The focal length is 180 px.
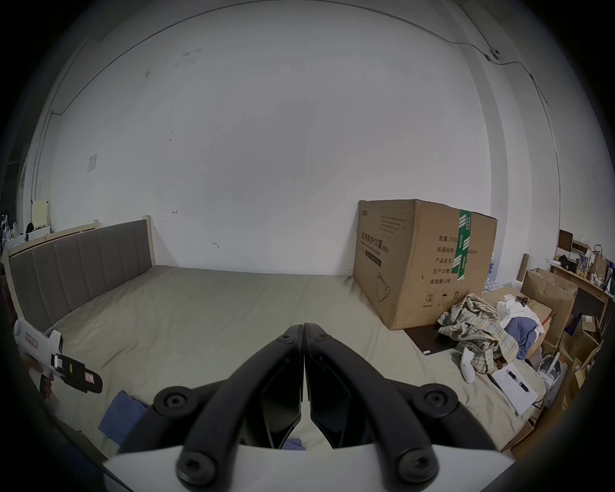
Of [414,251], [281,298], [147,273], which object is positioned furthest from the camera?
[147,273]

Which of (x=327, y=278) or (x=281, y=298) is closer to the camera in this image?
(x=281, y=298)

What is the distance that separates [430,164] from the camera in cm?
106.3

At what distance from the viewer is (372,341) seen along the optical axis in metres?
0.565

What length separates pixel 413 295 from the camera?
593 mm

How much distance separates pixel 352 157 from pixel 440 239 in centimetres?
76.0

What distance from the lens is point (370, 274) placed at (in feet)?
2.963

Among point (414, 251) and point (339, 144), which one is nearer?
point (414, 251)

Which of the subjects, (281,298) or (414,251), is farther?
(281,298)

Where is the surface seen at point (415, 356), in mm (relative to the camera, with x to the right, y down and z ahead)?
(359, 367, 464)

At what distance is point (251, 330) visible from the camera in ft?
1.959

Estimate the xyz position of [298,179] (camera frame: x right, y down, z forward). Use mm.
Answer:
(-54, -408, 1074)

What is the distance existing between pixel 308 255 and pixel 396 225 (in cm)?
64.2

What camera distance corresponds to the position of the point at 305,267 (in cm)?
119.9

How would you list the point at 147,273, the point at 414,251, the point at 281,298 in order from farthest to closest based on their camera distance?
1. the point at 147,273
2. the point at 281,298
3. the point at 414,251

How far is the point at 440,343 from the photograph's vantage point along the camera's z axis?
50.6 cm

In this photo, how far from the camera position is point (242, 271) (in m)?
1.188

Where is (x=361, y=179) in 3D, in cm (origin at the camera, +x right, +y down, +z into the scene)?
(34.8, -42.3, 108.8)

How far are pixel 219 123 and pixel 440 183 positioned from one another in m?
1.639

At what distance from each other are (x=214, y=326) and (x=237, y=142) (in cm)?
105.2

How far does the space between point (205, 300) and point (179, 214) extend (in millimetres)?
717

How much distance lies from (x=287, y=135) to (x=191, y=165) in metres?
0.676

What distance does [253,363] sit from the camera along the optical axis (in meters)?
0.064
